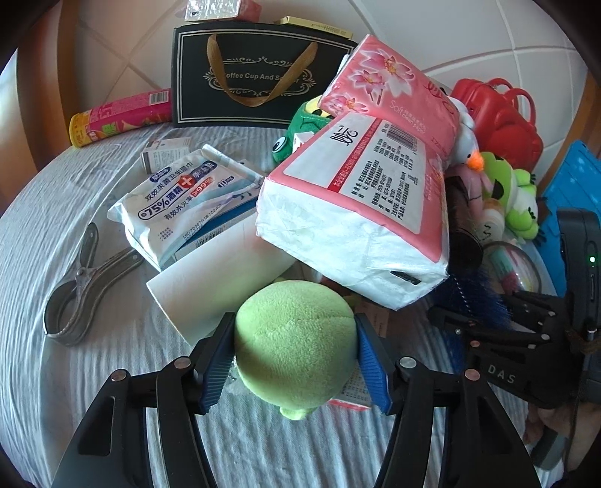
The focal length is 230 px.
Are the camera and the surface at (326, 314) separated by more than 4.4 cm? Answer yes or no.
Yes.
depth of the surface at (435, 266)
8.3 cm.
Depth to the surface at (315, 326), please.
9.5 cm.
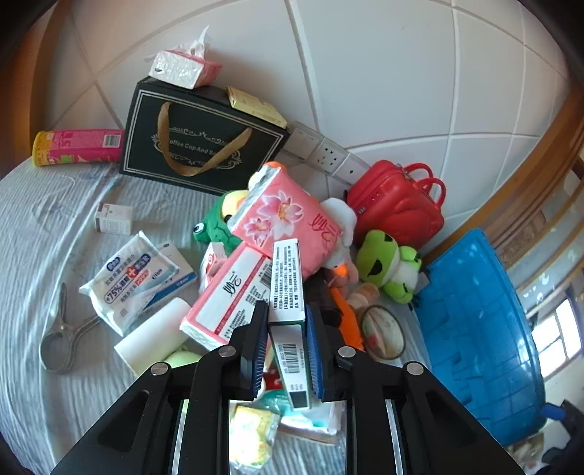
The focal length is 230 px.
Are the camera and the surface at (168, 317) separated by more than 41 cm? Answer yes or no.
No.
depth of the surface at (248, 341)
8.4 cm.
Depth to the surface at (206, 200), please.
40.9 cm.
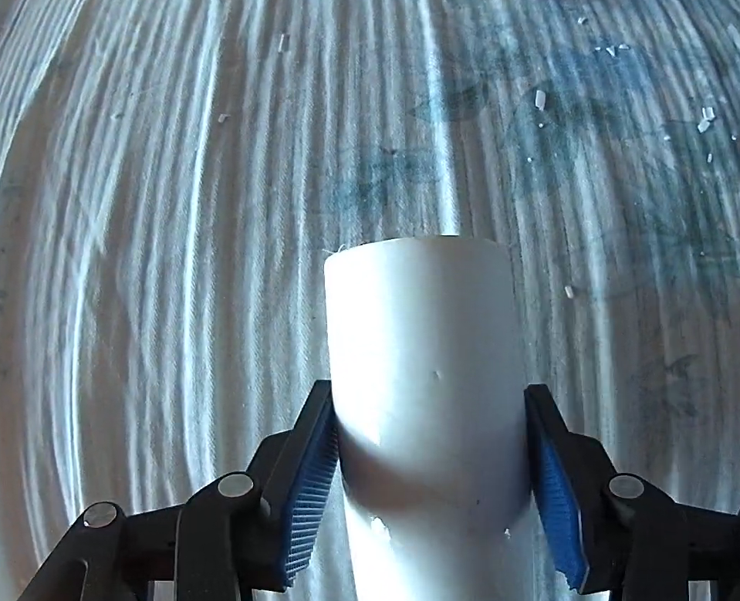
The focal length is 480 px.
Are the camera and the surface at (390, 545) separated by more than 20 cm? Answer yes or no.
No.
depth of the surface at (518, 56)
17.5 cm.
Depth to the surface at (472, 230), please.
16.0 cm.
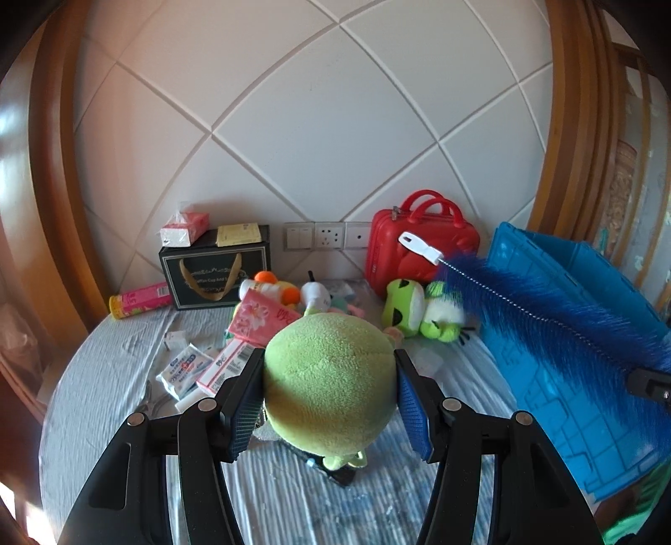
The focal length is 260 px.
Are the camera and the surface at (216, 353) separated by more than 70 cm? Answer yes or no.
No.
depth of the surface at (326, 325)
10.8 cm.
Depth to the surface at (414, 155), please.
62.0 cm.
